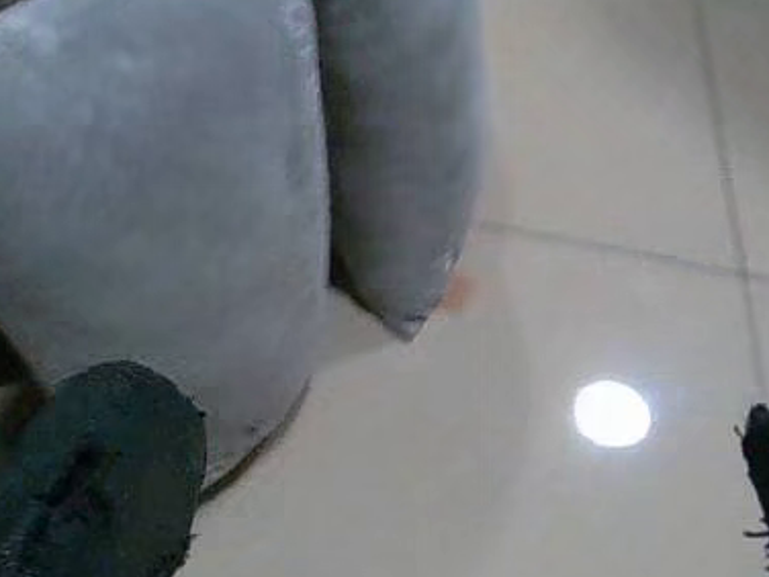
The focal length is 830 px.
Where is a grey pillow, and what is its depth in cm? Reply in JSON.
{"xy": [109, 154], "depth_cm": 39.7}
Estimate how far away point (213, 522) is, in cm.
68.5
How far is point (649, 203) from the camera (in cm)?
96.4
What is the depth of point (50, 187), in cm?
38.7
